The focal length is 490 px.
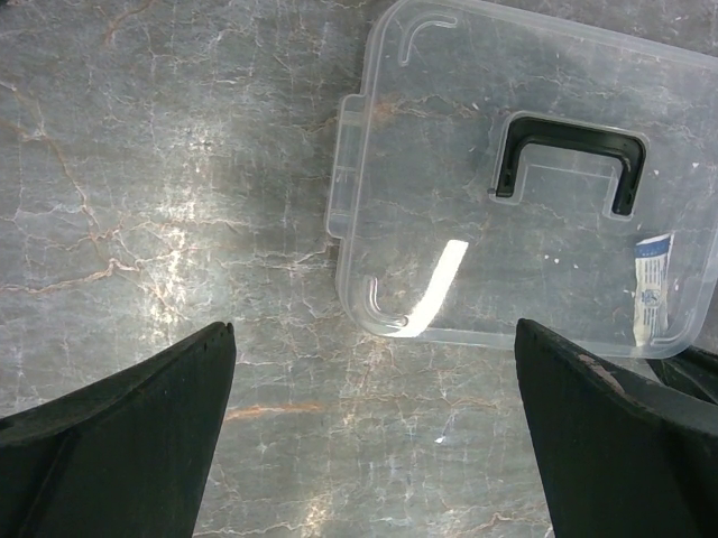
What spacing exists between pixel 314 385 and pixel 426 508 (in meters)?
0.122

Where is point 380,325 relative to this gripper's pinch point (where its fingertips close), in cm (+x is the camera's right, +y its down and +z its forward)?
(0.8, 1.3, 12.6)

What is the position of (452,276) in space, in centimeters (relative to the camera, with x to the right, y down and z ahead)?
(5.3, 0.4, 27.4)

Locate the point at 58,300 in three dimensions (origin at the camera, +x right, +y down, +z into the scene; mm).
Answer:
(-148, 16, 245)

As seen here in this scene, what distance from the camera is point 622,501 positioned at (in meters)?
0.082

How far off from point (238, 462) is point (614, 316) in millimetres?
246

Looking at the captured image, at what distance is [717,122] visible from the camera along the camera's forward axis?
0.894 ft

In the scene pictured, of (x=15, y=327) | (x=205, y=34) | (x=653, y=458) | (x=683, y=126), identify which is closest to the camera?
(x=653, y=458)

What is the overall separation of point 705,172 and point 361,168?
208 millimetres

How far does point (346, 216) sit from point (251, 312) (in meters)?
0.071

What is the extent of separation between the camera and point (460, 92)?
0.246 m

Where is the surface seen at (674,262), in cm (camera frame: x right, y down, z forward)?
(19.8, -0.4, 29.4)

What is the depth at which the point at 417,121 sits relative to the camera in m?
0.247

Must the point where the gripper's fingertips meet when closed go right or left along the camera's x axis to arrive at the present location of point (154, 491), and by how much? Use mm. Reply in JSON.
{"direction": "left", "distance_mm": 45}

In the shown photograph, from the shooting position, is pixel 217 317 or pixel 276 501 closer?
pixel 217 317

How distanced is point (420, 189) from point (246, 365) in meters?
0.135

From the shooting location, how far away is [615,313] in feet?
0.976

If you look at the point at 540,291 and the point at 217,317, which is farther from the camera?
the point at 540,291

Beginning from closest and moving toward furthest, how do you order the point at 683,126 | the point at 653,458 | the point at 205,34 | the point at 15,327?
the point at 653,458
the point at 205,34
the point at 15,327
the point at 683,126

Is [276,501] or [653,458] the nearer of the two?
[653,458]

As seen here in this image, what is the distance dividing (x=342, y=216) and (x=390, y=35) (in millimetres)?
92

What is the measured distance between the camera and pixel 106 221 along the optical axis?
23.8 cm

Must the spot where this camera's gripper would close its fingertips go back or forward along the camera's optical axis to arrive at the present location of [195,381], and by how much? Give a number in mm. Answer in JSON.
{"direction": "back", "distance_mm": 31}

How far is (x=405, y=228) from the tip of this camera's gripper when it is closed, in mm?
121

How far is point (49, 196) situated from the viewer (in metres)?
0.231

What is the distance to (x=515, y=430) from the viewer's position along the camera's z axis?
0.311 metres

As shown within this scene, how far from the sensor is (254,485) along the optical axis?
0.956 feet
